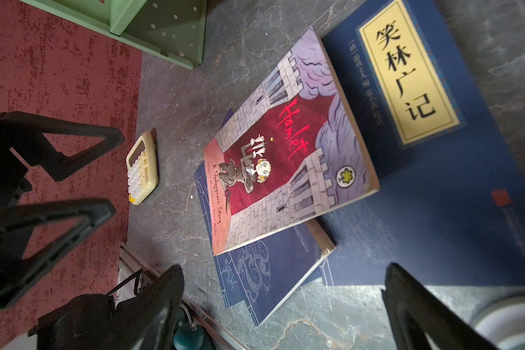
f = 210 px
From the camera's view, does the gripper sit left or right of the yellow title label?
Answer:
Left
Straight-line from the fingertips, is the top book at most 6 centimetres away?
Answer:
No
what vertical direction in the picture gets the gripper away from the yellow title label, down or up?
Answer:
Down
